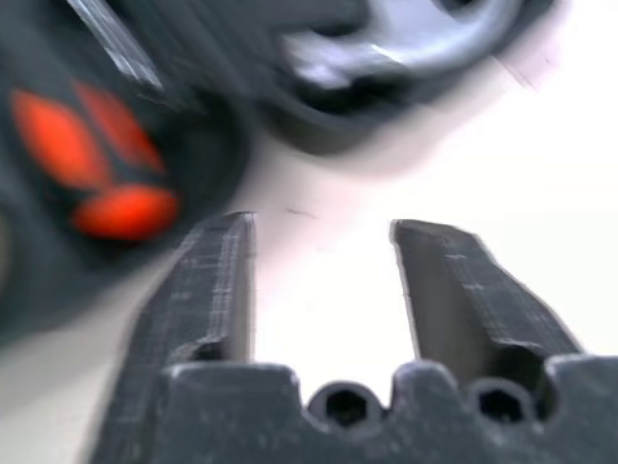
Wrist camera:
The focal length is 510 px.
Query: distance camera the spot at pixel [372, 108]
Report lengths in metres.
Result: 0.172 metres
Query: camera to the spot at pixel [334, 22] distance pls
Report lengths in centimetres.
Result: 18.4 centimetres
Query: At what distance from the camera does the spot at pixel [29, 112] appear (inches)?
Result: 5.8 inches
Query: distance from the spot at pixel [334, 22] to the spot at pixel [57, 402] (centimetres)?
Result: 15.5 centimetres
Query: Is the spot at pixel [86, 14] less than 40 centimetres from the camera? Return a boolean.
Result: true
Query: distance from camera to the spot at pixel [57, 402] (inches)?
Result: 5.7 inches
